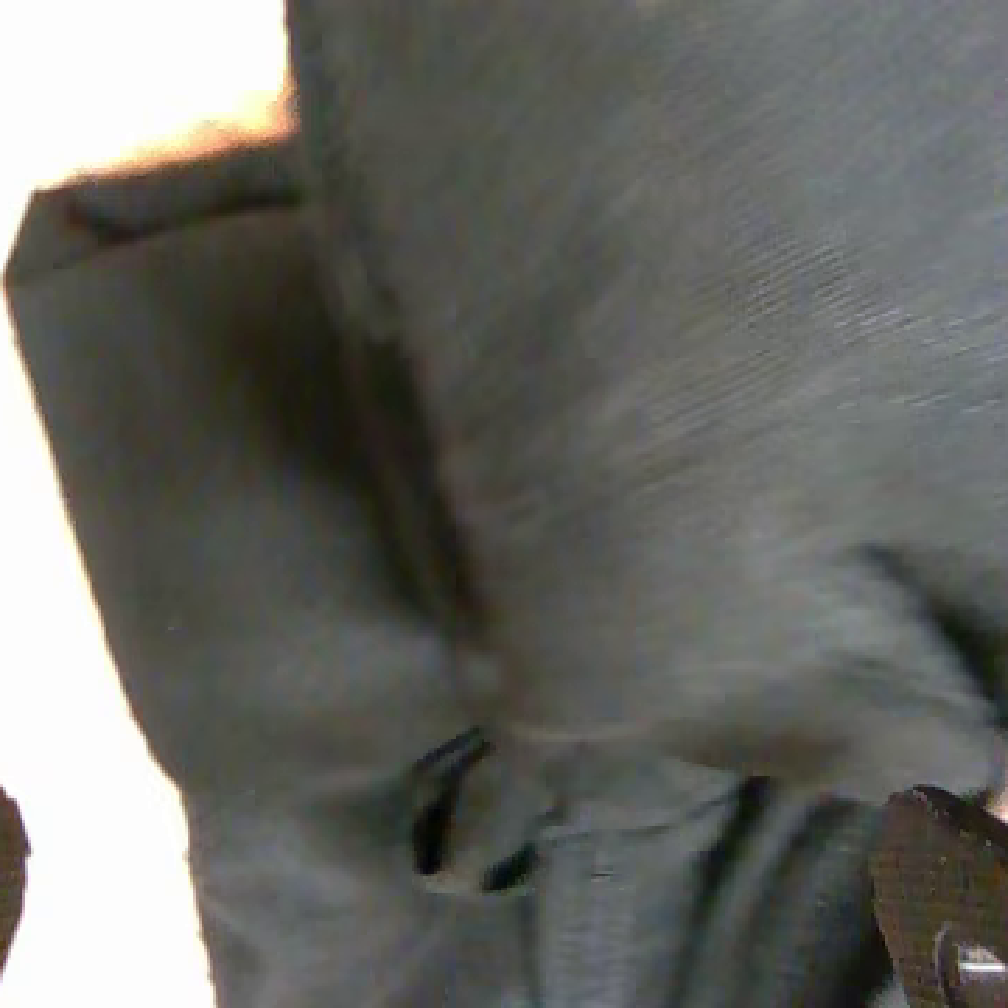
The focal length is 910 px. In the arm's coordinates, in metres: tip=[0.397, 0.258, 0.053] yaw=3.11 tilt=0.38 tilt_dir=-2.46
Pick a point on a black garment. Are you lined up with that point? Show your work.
Black garment: at (701, 418)
Going straight down, the gripper lands at: (349, 654)
Gap right in the picture ≈ 0.055 m
Gap up in the picture ≈ 0.039 m
Picture right, in the arm's axes = (cos(yaw), sin(yaw)) = (cos(3.11), sin(3.11)) = (-1.000, 0.032)
Picture up, in the arm's axes = (-sin(yaw), cos(yaw)) = (-0.032, -1.000)
Move = gap right * picture right + gap up * picture up = 0.055 * (-1.000, 0.032) + 0.039 * (-0.032, -1.000) = (-0.056, -0.037) m
New position = tip + move = (0.397, 0.258) + (-0.056, -0.037) = (0.341, 0.221) m
Distance to move = sqrt((-0.056)^2 + (-0.037)^2) = 0.067 m
Lined up (within 0.02 m)? 0.067 >= 0.02, so no
